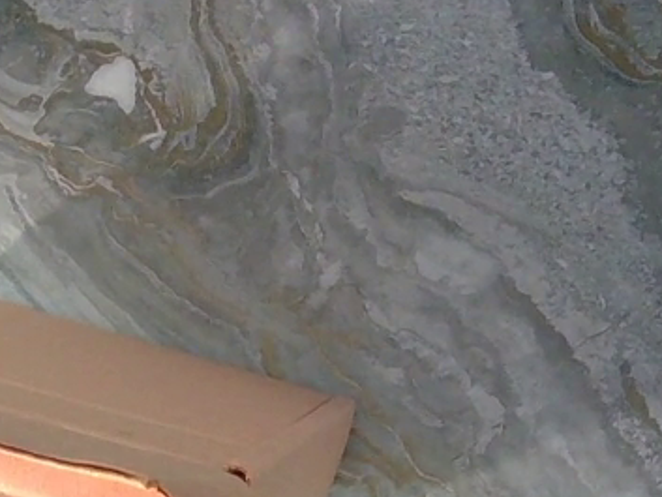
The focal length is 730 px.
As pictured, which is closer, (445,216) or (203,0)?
(445,216)

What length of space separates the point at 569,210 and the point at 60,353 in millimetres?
150

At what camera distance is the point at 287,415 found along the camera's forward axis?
0.596 feet

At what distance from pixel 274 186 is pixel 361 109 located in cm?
3.7

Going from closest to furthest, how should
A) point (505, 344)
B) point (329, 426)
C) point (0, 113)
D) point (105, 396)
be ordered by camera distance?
point (105, 396), point (329, 426), point (505, 344), point (0, 113)

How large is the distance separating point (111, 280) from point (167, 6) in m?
0.100

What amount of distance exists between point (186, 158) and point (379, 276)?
0.077 metres

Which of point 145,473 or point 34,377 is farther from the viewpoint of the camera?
point 34,377

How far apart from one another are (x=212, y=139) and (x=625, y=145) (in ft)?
0.421

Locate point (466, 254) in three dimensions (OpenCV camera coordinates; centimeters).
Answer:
(4.0, 0.2, 22.4)

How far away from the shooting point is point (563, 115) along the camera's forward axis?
0.746ft

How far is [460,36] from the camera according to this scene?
238mm

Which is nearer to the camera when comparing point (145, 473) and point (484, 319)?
point (145, 473)

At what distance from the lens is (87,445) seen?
119 millimetres

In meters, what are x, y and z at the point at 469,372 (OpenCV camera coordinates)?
(0.040, 0.036, 0.216)

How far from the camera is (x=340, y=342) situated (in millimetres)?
225

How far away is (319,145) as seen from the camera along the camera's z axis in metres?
0.239

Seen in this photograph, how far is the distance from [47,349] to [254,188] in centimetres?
8.5

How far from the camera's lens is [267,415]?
0.176 m

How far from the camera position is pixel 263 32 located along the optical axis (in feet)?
0.822

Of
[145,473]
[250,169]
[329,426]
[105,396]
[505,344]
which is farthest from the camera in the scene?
[250,169]

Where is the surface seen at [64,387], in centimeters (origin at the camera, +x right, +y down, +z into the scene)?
(-5.9, 3.1, 15.6)

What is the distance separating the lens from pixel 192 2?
0.258m
